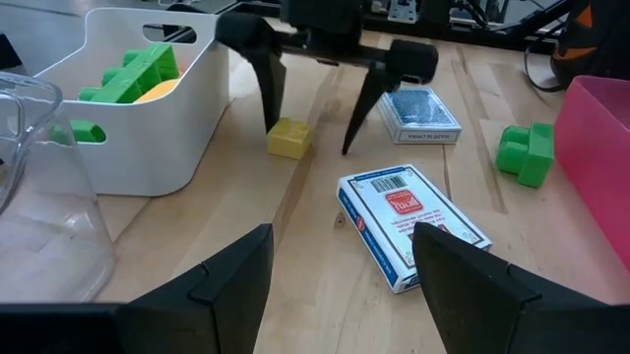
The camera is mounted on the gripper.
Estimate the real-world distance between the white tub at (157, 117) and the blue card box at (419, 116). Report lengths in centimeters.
About 23.9 cm.
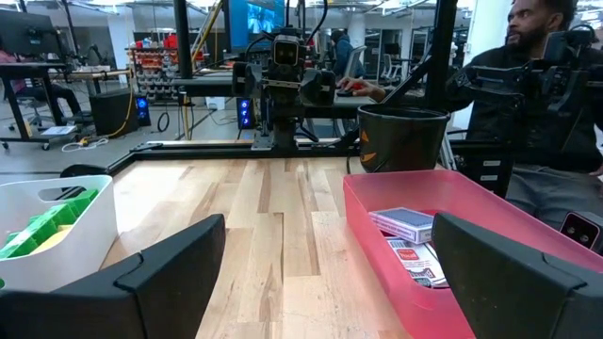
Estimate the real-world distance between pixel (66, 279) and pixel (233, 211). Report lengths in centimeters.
About 24.2 cm.
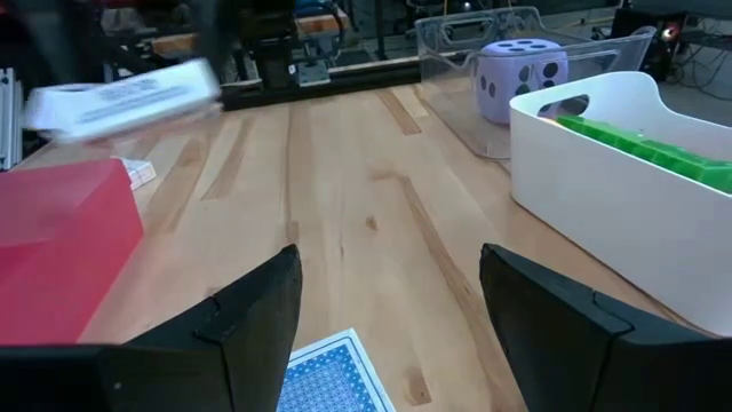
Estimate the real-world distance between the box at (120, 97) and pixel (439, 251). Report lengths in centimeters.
About 21.3 cm.
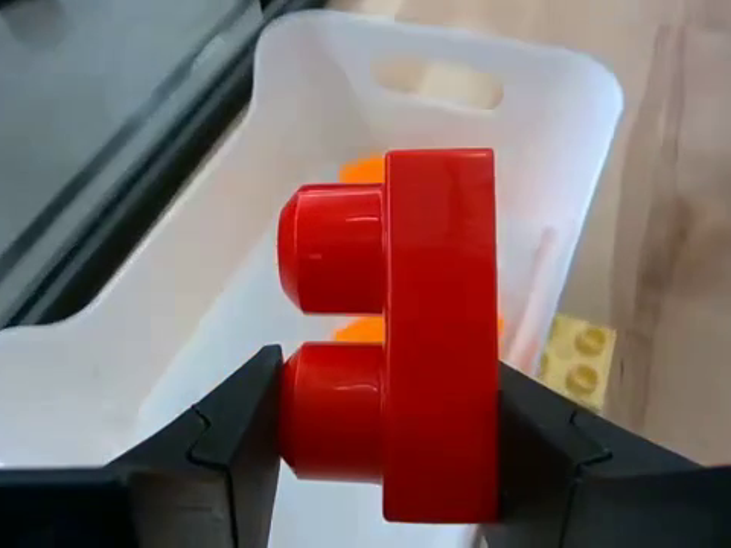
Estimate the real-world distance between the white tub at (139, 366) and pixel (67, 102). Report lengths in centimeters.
About 194.1 cm.
